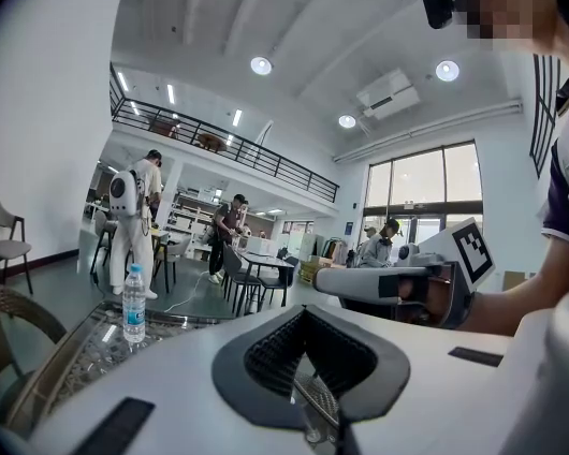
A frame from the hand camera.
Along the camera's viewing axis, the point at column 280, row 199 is 508.7 cm out.
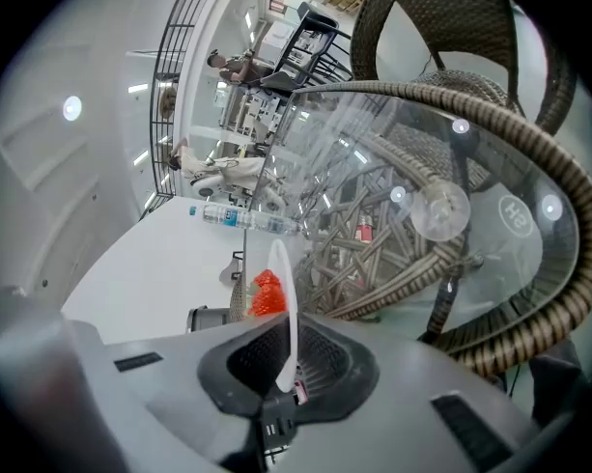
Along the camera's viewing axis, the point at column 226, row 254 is 214.4 cm out.
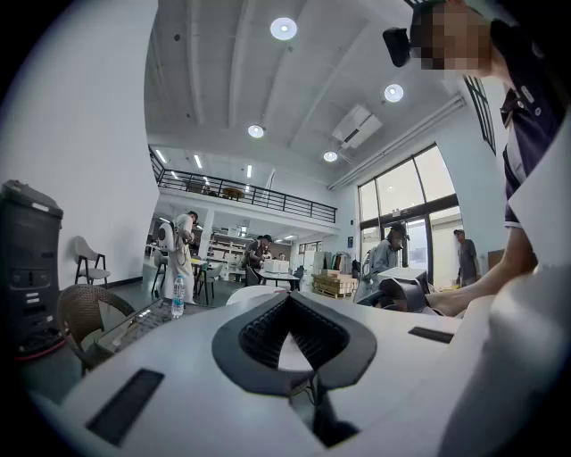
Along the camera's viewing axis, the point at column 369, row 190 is 436.0 cm out.
